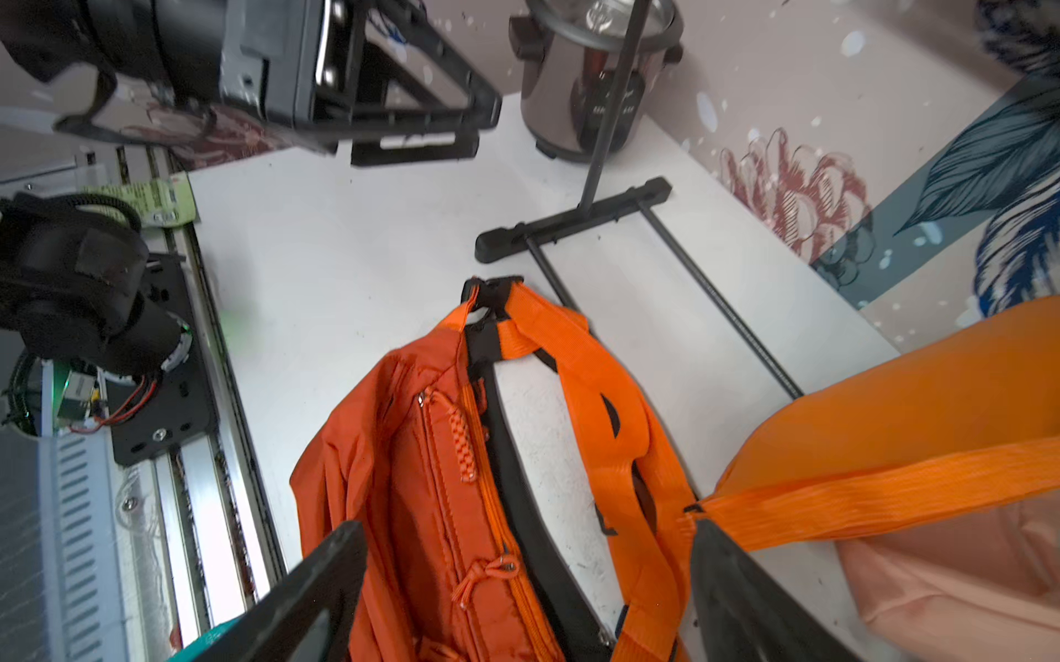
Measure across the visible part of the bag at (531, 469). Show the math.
True size ≈ 32.7 cm
Opposite edges: (295, 468), (682, 470)
Size in the image = √((682 − 295)² + (470 − 468)²) = 387 px
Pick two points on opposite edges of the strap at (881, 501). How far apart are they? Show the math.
True size ≈ 2.8 cm
Opposite edges: (876, 471), (887, 532)
Size in the image = √((887 − 876)² + (532 − 471)²) = 62 px
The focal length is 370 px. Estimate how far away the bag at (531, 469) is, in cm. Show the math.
Distance = focal length × true size ÷ size in the image = 370 × 32.7 ÷ 387 = 31.3 cm
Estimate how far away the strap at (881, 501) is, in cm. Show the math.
Distance = focal length × true size ÷ size in the image = 370 × 2.8 ÷ 62 = 16.7 cm
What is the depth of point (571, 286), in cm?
47.1
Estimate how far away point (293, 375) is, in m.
0.372
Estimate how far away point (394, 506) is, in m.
0.292
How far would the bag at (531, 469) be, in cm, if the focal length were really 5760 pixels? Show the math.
Distance = focal length × true size ÷ size in the image = 5760 × 32.7 ÷ 387 = 486.7 cm
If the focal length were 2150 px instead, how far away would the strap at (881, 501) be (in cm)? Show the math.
Distance = focal length × true size ÷ size in the image = 2150 × 2.8 ÷ 62 = 97.1 cm
